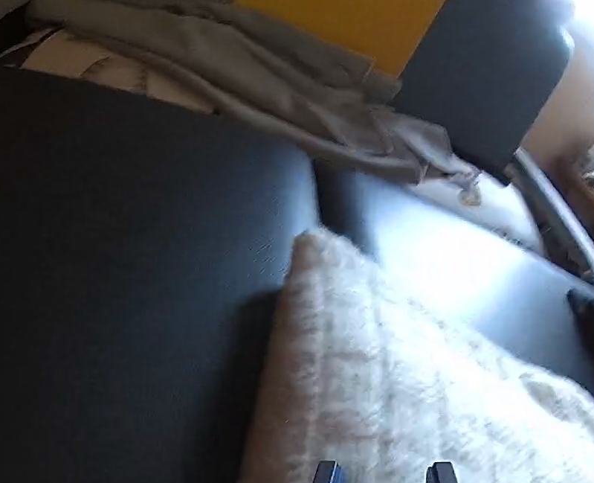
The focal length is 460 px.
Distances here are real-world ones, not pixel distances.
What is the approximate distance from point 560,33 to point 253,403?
3.742 ft

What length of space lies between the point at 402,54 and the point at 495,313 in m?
0.692

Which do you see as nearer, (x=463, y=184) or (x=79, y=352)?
(x=79, y=352)

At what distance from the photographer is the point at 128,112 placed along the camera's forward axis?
0.385 m

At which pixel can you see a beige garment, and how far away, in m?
(284, 57), 0.787 m

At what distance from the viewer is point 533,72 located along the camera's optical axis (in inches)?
37.62

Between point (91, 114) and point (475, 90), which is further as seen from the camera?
point (475, 90)

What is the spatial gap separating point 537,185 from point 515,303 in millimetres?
671

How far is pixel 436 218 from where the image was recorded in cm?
48.4

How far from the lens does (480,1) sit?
86.6 centimetres

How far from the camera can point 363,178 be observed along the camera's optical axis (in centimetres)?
47.2

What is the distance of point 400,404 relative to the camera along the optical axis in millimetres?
153

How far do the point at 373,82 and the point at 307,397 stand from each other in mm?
818

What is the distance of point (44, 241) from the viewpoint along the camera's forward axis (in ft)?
0.786

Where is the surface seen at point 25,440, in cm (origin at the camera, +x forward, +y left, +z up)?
(15.5, 11.8, -7.2)

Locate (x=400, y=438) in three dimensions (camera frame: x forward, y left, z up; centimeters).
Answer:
(14.0, -3.4, -6.6)

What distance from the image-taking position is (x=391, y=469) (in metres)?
0.130

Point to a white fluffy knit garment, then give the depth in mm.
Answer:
[434,400], 158 mm

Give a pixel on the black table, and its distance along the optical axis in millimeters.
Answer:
(24,295), 207 millimeters
